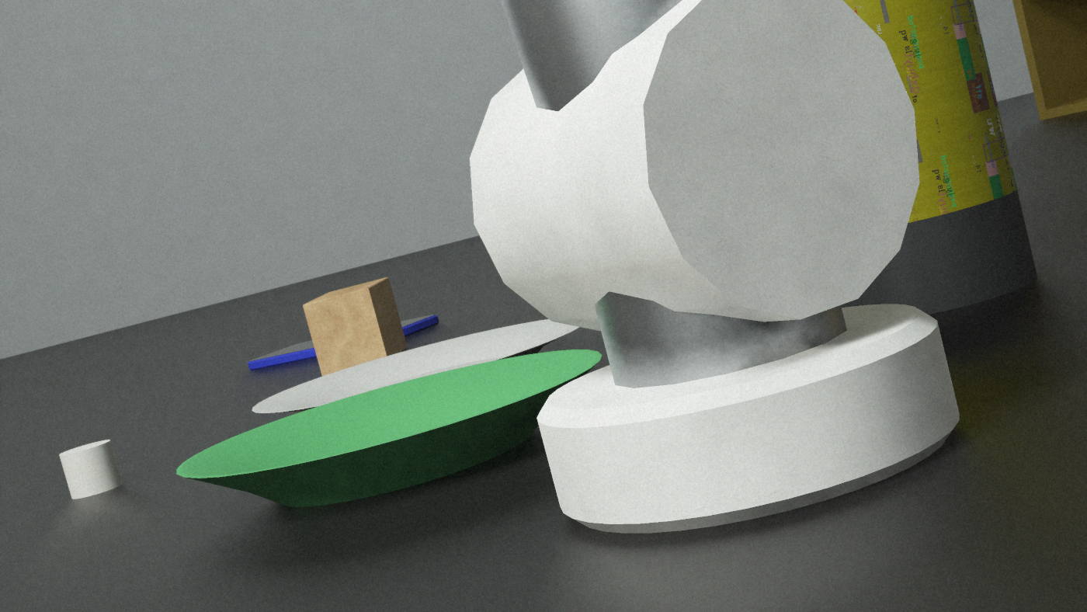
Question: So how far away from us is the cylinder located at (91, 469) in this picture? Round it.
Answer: Approx. 77 cm.

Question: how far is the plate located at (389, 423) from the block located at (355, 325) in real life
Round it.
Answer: Approx. 37 cm.

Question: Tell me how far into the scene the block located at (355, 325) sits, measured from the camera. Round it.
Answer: Approx. 104 cm.

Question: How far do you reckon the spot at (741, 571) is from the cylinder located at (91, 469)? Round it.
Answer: Approx. 50 cm.

